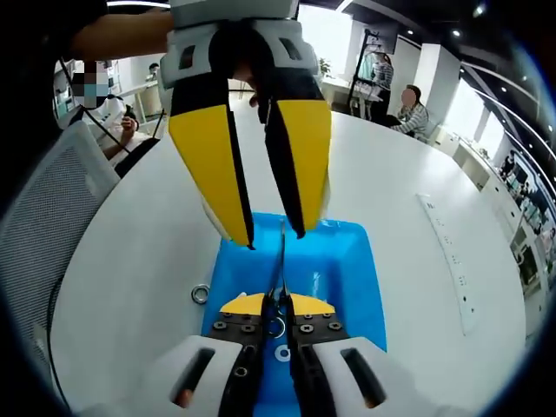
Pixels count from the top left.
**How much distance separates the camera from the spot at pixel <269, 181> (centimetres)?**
26.9 cm

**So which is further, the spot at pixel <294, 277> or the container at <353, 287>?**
the spot at pixel <294, 277>

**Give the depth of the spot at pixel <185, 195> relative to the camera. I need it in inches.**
9.1 in

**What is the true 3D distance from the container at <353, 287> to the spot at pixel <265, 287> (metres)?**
0.080 m

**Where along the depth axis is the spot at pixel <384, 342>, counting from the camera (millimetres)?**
85 mm

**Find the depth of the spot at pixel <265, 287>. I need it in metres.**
0.159 m

